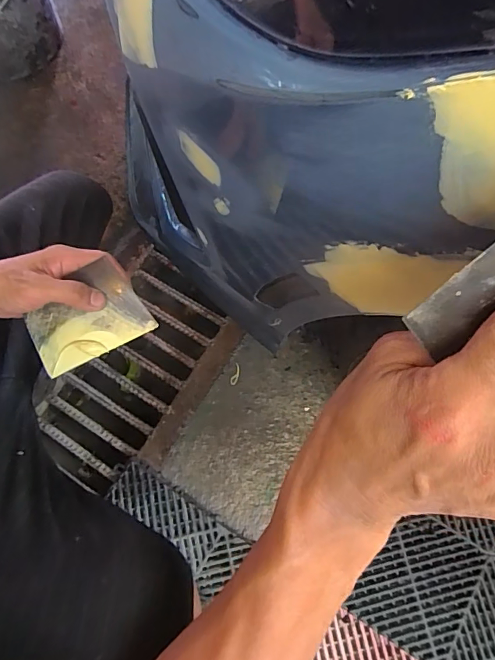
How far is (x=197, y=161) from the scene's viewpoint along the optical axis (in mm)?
333

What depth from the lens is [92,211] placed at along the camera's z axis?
62.7 centimetres

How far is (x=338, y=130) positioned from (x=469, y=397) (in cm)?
13.9

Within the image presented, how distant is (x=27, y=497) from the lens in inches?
15.34

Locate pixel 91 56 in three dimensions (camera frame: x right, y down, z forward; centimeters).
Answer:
(-37.7, -65.8, 101.7)

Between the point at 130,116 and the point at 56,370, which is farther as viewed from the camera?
the point at 130,116

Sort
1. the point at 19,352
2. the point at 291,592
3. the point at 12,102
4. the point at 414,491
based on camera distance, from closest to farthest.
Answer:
the point at 414,491
the point at 291,592
the point at 19,352
the point at 12,102

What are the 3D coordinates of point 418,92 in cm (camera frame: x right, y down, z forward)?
(7.0, -9.7, 17.5)

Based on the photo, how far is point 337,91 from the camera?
0.659ft

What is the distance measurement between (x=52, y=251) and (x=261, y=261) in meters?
0.20

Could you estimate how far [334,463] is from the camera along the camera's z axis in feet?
0.69

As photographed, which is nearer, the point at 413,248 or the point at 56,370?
the point at 413,248

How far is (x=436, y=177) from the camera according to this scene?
0.20 metres

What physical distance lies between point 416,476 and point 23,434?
15.85 inches

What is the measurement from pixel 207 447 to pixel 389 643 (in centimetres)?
42.1

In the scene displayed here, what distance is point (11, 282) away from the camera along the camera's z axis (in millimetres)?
387

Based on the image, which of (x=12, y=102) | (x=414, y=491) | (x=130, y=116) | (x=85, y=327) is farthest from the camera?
(x=12, y=102)

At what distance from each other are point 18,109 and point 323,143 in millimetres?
1007

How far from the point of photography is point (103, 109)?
38.31 inches

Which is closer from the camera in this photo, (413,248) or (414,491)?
(414,491)

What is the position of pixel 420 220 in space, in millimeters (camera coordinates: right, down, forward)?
(87, -55, 220)

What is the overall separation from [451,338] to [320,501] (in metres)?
0.10

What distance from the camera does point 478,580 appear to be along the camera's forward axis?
73.7cm
